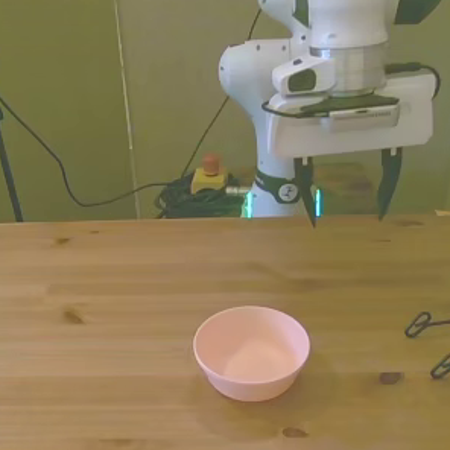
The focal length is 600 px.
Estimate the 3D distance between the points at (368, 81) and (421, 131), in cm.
10.1
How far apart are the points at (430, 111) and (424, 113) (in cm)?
0.7
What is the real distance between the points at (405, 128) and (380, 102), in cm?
4.4
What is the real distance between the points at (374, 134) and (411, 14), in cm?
14.9
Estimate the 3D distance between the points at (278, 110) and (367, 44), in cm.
11.5
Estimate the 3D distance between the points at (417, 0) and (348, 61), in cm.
13.4
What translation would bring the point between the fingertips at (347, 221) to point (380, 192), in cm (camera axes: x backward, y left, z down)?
2.2, -3.7, -3.5
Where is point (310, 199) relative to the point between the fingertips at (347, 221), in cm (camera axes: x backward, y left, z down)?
2.5, 5.2, -2.5
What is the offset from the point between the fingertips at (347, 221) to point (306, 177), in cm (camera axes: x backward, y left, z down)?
3.9, 6.0, -5.2
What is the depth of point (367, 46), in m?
0.656
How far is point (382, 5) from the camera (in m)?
0.632
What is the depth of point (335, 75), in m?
0.658
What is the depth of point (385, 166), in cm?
73.6
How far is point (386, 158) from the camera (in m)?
0.732
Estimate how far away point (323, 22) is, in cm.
64.8
